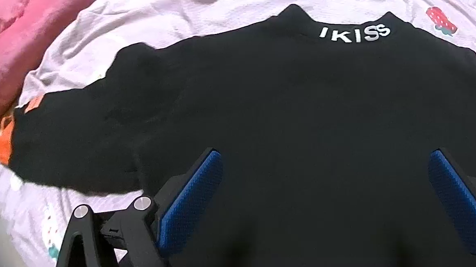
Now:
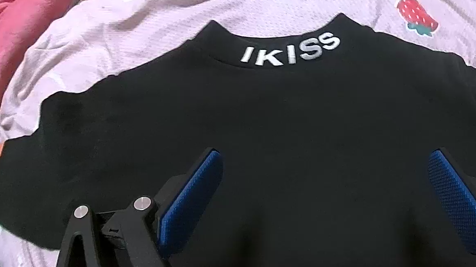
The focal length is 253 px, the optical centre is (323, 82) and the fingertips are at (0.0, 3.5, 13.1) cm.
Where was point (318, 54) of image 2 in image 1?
[376, 38]
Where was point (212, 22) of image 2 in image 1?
[293, 5]
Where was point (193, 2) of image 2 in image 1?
out of view
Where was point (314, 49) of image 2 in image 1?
[374, 33]
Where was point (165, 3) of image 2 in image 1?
out of view
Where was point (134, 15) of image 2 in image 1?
out of view
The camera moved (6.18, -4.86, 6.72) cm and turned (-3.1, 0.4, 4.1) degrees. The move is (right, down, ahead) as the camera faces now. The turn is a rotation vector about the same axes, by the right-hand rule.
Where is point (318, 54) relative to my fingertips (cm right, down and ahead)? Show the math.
Match in image 1: (376, 38)
Lens distortion: small
Corrected for the turn = (376, 38) rotated by (3.1, -0.4, -4.1) degrees = (371, 20)
Parallax in x = 371 − 318 = 53 px
Pixels from centre = 371 − 323 = 48 px
Depth = (focal length × move right − pixels from centre × move ahead) / parallax = (253 × 6.18 − 48 × 6.72) / 53 = (1563.54 − 322.56) / 53 = 1240.98 / 53 = 23.4 cm
Right of the camera = (x − centre x) × depth / focal length = (318 − 323) × 23.4 / 253 = -0.5 cm
Down from the camera = (y − centre y) × depth / focal length = (54 − 82) × 23.4 / 253 = -2.6 cm
Offset = (right, down, depth) − fingertips = (-0.5, -2.6, 23.4) − (0.0, 3.5, 13.1) = (-0.5, -6.1, 10.3) cm
Between the fingers? no
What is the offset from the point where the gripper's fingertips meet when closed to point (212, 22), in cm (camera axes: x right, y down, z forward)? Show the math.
Match in image 1: (293, 5)
Lens distortion: too large to triangulate
Estimated depth ≈ 22.3 cm
Right of the camera ≈ -10.8 cm
Down from the camera ≈ -5.9 cm
Offset = (right, down, depth) − fingertips = (-10.8, -5.9, 22.3) − (0.0, 3.5, 13.1) = (-10.8, -9.4, 9.2) cm
Between the fingers? no
